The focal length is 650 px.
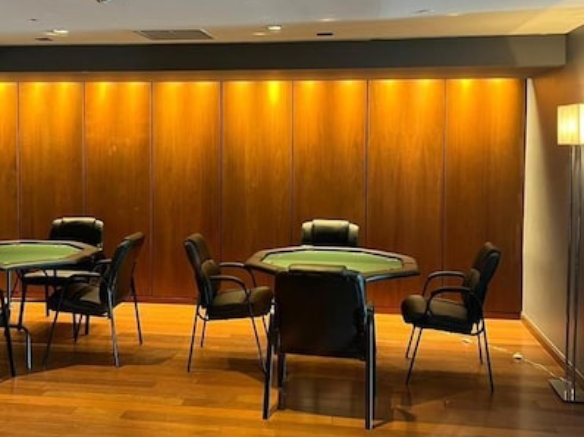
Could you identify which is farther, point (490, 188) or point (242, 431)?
point (490, 188)

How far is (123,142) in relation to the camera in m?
6.89

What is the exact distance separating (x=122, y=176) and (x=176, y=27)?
259 centimetres

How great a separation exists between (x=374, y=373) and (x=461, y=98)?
3.23 m

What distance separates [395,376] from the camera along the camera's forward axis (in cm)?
508

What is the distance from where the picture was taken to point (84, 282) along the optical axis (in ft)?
17.8

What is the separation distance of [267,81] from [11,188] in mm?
3088

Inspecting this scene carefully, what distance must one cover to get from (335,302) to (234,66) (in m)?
2.57

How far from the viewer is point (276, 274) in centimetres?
427

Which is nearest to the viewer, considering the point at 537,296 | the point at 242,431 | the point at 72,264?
the point at 242,431

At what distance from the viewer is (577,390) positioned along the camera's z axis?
4.88m

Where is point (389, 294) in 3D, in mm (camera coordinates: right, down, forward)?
(999, 773, 6932)

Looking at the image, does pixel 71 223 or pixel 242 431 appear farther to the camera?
pixel 71 223

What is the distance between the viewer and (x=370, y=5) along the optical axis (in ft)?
13.4

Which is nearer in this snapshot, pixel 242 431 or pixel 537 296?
pixel 242 431

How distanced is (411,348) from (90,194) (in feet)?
12.2

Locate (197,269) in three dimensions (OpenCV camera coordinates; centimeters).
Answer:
(-71, 38, 485)

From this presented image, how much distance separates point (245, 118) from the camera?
6.82 meters

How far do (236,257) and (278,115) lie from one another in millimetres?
1588

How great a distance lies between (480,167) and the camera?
21.9 ft

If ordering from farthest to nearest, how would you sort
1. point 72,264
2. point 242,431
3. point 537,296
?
point 537,296 → point 72,264 → point 242,431

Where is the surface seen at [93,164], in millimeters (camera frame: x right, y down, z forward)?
(-2180, -585, 6935)

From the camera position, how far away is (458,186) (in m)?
6.72
